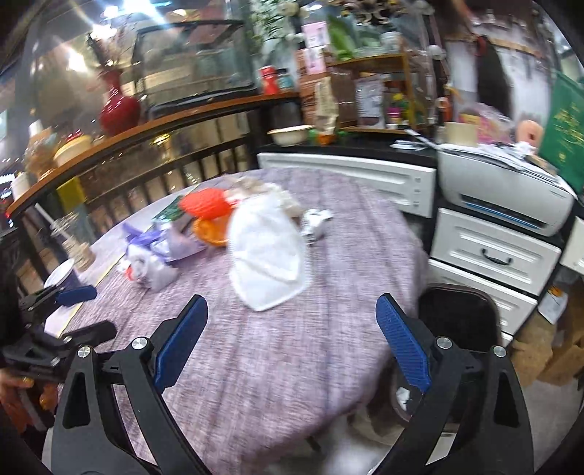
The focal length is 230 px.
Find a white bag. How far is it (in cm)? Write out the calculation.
Location: (266, 252)
Edge pixels: (238, 206), (287, 300)
Size in the image = sqrt((287 - 238)^2 + (300 - 206)^2) = 106 px
Physical size ≈ 11.1 cm
Depth = focal length * physical size / size in the image = 230 * 11.1 / 106 = 24.1 cm
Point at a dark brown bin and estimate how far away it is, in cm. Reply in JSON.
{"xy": [460, 322], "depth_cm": 38.7}
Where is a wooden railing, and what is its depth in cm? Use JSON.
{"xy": [146, 146], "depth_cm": 118.2}
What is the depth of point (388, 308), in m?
0.097
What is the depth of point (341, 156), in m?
0.721
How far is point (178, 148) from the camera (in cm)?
132.6
